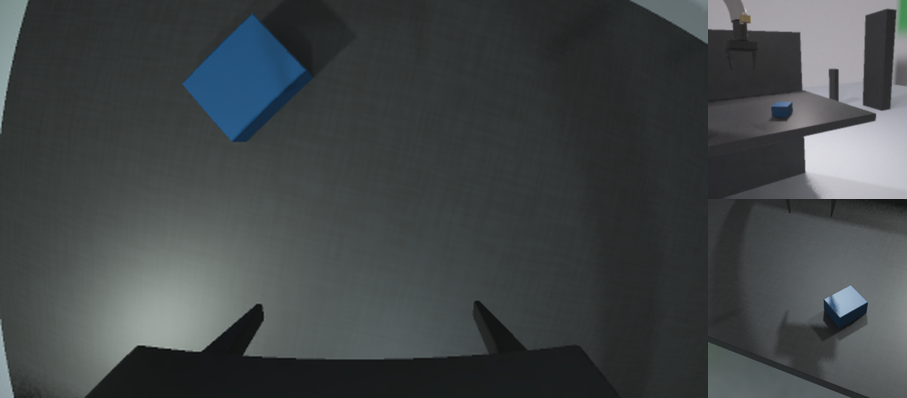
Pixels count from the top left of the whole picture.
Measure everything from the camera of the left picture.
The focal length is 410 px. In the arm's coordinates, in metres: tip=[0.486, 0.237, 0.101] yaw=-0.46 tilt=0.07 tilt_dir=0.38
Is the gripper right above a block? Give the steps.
Block: at (247, 79)
Where the gripper would land: (367, 228)
Error right in the image ≈ -0.082 m
Error up in the image ≈ 0.117 m
Image right, in the arm's axes = (cos(yaw), sin(yaw)) = (cos(-0.46), sin(-0.46)) = (0.896, -0.444)
Image up, in the arm's axes = (-sin(yaw), cos(yaw)) = (0.444, 0.896)
Move = error right × image right + error up × image up = -0.082 × (0.896, -0.444) + 0.117 × (0.444, 0.896) = (-0.022, 0.141) m
New position = tip + move = (0.486, 0.237) + (-0.022, 0.141) = (0.464, 0.378) m
Length of the move = √((-0.022)² + 0.141²) = 0.143 m
Lined up (within 0.02 m)? 0.143 ≥ 0.02, so no
